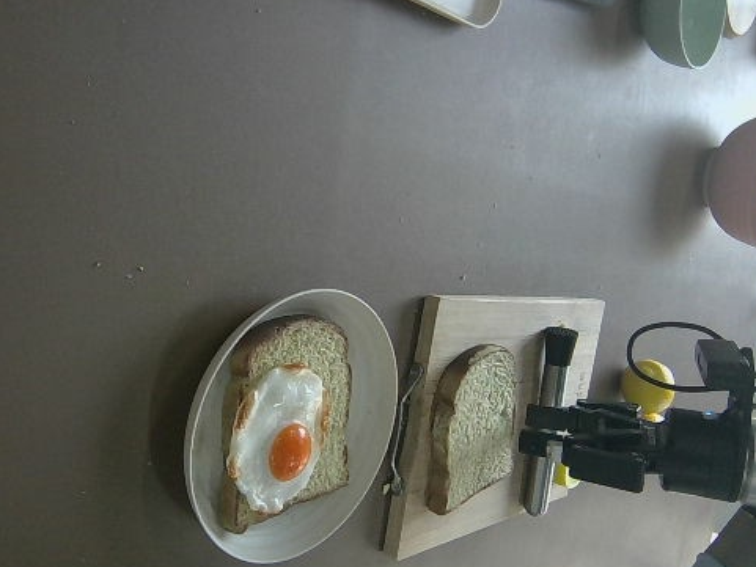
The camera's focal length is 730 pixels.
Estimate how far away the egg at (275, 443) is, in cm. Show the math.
Real size ≈ 10.2 cm
Opposite edges: (263, 511), (290, 365)
Apparent size = √((290 − 263)² + (511 − 365)²) = 148 px
Depth = focal length × real size ÷ apparent size = 730 × 10.2 ÷ 148 = 50.3 cm
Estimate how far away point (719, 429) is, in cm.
59.8
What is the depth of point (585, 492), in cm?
95.8
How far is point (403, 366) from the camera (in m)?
0.627
